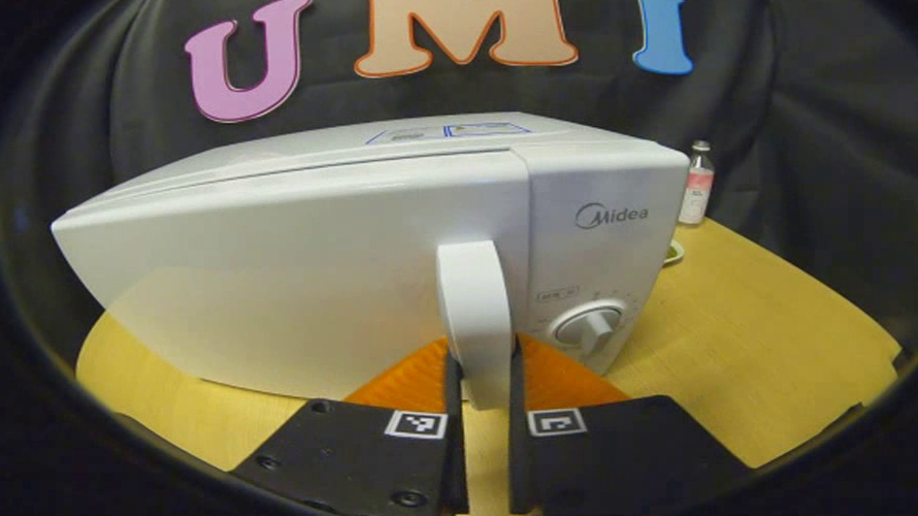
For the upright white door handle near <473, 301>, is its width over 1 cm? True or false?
True.

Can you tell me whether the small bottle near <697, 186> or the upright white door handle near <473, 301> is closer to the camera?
upright white door handle

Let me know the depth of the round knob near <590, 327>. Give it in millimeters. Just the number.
147

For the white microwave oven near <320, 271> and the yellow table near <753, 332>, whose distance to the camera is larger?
yellow table

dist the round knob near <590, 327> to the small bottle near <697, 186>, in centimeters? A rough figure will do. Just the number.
46

